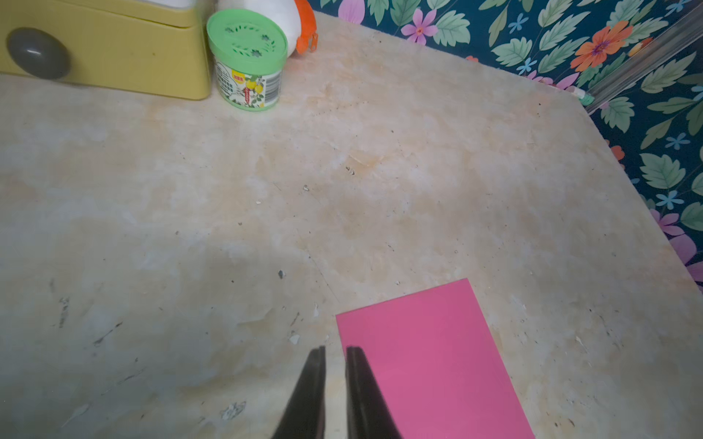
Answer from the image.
How far from the camera would you say pixel (538,299) is?
(A) 18.9 inches
(B) 10.6 inches
(B) 10.6 inches
How far from the camera would you say pixel (93,322) is?
(A) 4.0 inches
(B) 6.0 inches
(C) 2.7 inches
(D) 9.0 inches
(B) 6.0 inches
How far from the camera would you say pixel (462,378) is?
(A) 1.9 inches
(B) 4.0 inches
(C) 0.9 inches
(D) 8.2 inches
(D) 8.2 inches
How far from the camera would you say pixel (438,345) is?
(A) 8.4 inches
(B) 4.1 inches
(C) 17.1 inches
(A) 8.4 inches
